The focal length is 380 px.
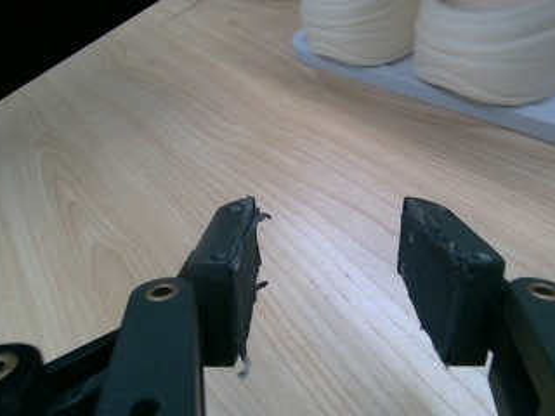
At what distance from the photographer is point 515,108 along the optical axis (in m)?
0.20

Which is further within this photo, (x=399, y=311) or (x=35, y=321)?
(x=35, y=321)

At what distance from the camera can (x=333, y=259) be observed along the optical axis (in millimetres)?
191

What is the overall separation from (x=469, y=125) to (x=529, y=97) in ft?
0.11

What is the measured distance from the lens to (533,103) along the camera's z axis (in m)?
0.19

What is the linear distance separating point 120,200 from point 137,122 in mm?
89

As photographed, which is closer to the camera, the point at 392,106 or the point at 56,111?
the point at 392,106

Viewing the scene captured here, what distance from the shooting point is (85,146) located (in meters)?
0.33

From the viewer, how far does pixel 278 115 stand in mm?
276

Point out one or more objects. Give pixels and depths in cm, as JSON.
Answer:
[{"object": "shoes", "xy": [495, 52], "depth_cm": 17.5}]

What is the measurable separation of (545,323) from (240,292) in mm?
54

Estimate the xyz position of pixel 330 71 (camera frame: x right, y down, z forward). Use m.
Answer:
(0.041, -0.105, 0.288)

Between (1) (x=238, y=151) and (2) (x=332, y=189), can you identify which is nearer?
(2) (x=332, y=189)

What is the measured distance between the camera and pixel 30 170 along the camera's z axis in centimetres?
33.6

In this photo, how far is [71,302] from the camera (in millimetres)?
230

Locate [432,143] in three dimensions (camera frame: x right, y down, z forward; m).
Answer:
(0.091, -0.038, 0.216)

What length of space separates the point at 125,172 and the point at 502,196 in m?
0.25

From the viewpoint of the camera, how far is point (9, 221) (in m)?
0.30
